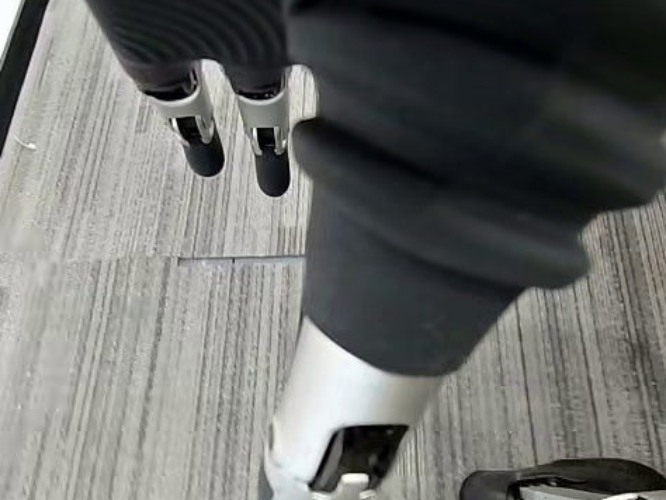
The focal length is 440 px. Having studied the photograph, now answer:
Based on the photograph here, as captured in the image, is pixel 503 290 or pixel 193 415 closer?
pixel 503 290

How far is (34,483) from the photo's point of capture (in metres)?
0.476

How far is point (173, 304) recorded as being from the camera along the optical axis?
0.553 meters

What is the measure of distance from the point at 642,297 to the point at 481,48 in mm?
537

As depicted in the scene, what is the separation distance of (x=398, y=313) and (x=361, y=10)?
4.2cm

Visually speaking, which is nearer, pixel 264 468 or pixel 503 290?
pixel 503 290

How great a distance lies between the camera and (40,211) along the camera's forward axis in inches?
25.24

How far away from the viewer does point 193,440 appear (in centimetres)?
47.7

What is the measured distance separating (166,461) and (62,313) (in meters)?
0.253

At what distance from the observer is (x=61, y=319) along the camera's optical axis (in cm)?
56.3

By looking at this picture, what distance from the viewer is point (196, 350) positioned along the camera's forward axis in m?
0.522

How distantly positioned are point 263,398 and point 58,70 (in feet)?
2.191

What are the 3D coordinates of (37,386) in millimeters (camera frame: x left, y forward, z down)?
(379, 526, 175)

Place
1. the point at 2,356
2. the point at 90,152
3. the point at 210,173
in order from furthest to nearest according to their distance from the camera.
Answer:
the point at 90,152 → the point at 2,356 → the point at 210,173

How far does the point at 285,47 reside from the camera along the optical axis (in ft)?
0.309

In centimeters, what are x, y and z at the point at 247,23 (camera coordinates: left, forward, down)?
(1.6, 8.7, -4.2)

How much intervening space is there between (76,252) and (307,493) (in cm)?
61.2

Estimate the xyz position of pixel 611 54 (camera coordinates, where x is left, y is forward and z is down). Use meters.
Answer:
(-0.029, 0.051, -0.020)

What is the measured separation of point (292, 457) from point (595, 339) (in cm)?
46.7

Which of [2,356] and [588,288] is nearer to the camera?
[588,288]

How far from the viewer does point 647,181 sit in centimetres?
6.1

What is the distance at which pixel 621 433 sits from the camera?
0.435 meters

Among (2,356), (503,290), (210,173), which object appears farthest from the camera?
(2,356)
